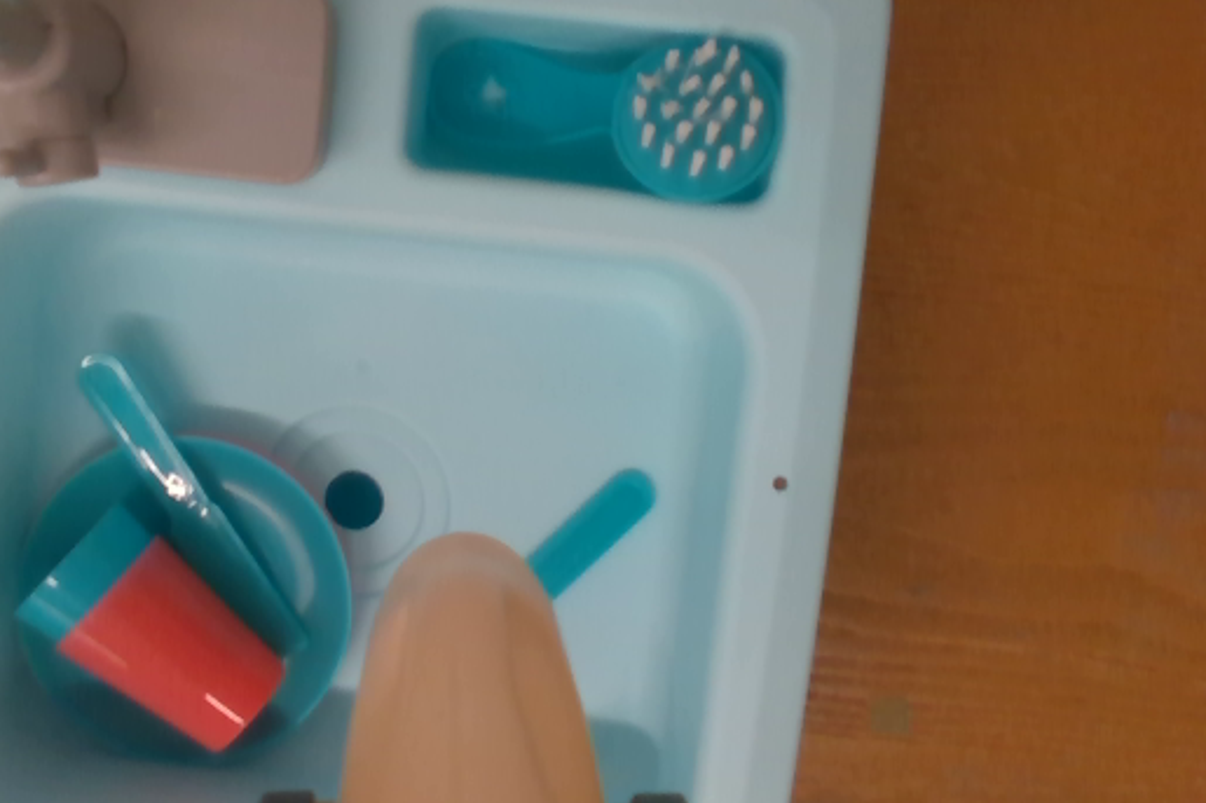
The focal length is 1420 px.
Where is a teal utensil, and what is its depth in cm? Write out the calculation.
Location: (200, 530)
Endpoints: (82, 366), (292, 651)
Span in the image = √((292 - 82)² + (651 - 366)²) = 354 px
Actual span ≈ 10.2 cm
Distance = focal length · actual span / span in the image = 1420 · 10.2 / 354 = 40.9 cm
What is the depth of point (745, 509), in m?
0.364
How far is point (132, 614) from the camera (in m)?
0.388
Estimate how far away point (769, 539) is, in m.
0.364
